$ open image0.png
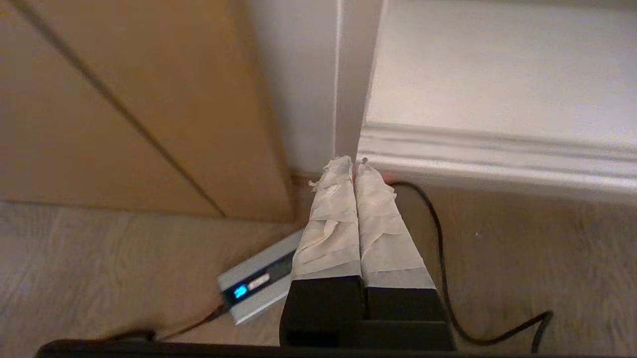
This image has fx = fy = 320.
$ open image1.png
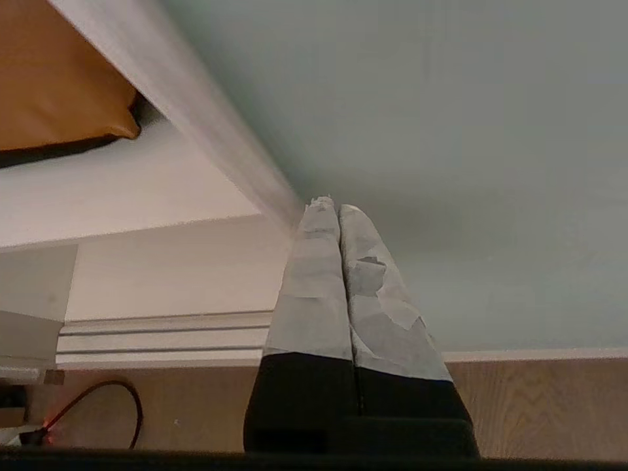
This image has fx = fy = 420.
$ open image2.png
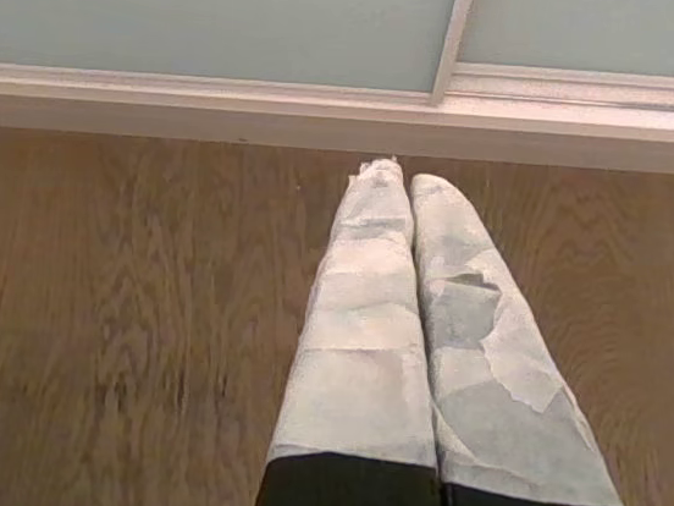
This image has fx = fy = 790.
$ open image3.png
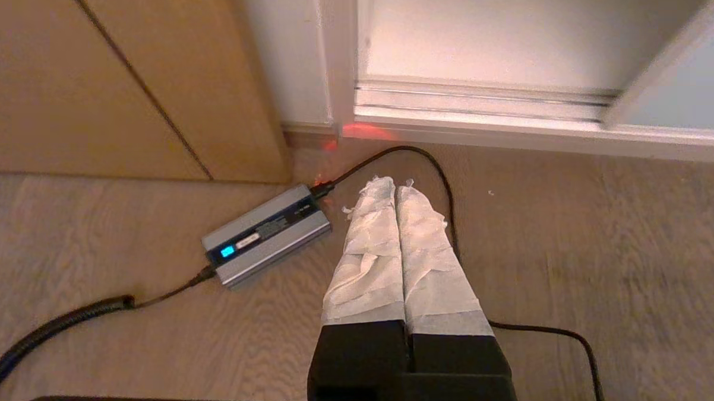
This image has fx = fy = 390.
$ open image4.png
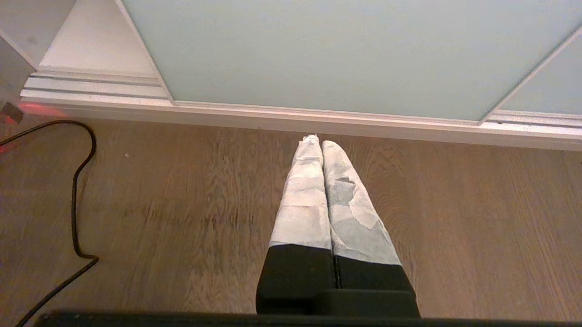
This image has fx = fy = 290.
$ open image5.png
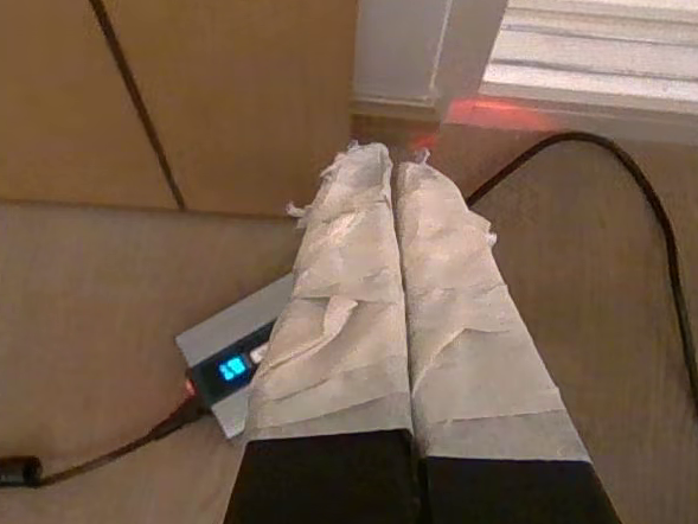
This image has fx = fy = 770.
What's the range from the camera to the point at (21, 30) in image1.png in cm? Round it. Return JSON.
{"estimate_cm": 39}

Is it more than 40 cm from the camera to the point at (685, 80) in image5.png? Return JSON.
{"estimate": true}

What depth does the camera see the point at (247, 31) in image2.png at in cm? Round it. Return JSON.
{"estimate_cm": 70}

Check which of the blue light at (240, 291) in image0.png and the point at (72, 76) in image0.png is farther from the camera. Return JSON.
{"estimate": "blue light at (240, 291) in image0.png"}

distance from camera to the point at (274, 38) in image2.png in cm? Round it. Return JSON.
{"estimate_cm": 71}

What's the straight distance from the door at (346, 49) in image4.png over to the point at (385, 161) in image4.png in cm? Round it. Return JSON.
{"estimate_cm": 36}

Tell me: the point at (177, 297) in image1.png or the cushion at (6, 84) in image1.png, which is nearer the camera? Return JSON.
{"estimate": "cushion at (6, 84) in image1.png"}

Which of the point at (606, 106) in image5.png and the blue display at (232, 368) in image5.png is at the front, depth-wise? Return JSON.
{"estimate": "blue display at (232, 368) in image5.png"}

